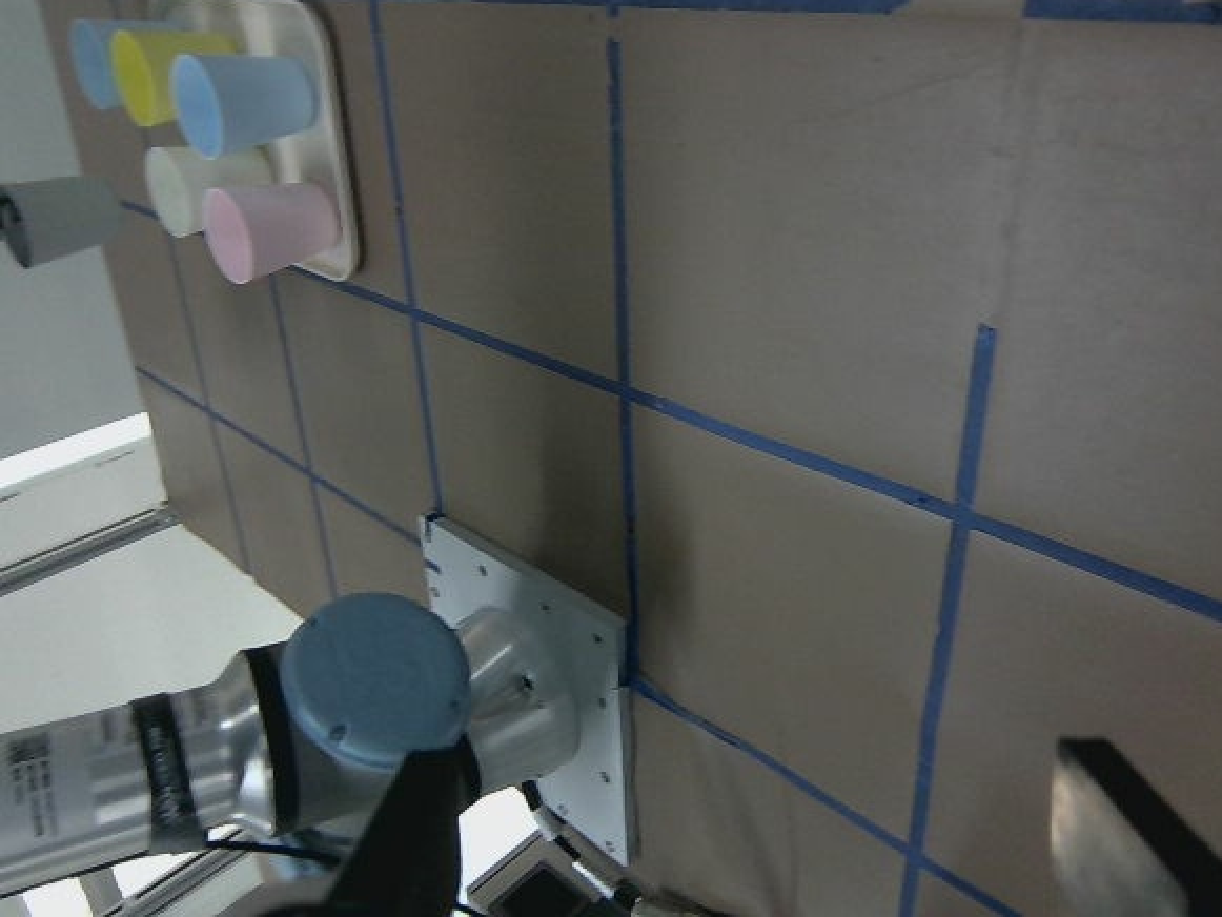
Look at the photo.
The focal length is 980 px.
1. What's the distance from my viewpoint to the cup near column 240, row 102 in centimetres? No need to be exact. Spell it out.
Seventy-two centimetres
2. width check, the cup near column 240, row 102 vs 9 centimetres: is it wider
Nope
